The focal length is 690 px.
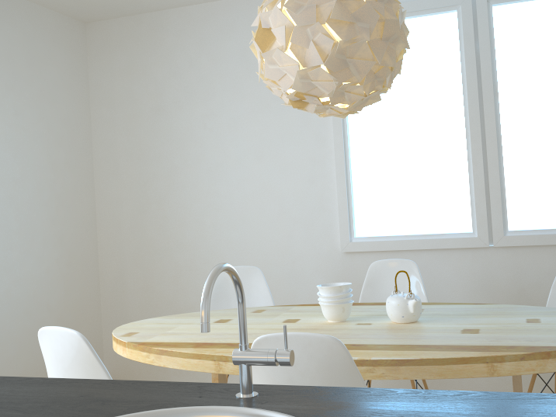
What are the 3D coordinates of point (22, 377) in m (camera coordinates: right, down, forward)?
(-0.48, 0.32, 1.30)

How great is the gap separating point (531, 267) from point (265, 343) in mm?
2808

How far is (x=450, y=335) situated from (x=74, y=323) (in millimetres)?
3129

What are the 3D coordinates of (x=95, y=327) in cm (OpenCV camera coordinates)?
(-135, 88, 509)

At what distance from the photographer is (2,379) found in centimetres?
130

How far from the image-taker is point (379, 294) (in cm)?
380

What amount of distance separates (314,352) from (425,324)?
1059mm

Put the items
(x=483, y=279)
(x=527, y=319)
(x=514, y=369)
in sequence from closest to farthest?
(x=514, y=369) < (x=527, y=319) < (x=483, y=279)

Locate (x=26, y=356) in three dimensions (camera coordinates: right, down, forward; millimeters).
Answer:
(-1593, 934, 4368)

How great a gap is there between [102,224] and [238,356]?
4.27 m

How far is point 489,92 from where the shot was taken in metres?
4.21

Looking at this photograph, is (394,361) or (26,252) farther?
(26,252)

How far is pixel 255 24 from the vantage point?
2.79 metres

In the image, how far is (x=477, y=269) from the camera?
4.31 meters

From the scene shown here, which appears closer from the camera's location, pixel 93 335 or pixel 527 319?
pixel 527 319

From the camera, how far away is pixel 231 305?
3896mm

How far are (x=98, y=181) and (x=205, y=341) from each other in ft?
9.11

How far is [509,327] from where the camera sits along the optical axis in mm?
2628

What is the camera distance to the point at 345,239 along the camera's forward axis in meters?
4.52

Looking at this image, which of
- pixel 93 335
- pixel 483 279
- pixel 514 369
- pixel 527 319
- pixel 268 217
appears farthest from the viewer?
pixel 93 335

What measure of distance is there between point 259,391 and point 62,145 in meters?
4.06

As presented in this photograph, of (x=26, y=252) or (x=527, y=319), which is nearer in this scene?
(x=527, y=319)

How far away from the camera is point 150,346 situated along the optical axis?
105 inches
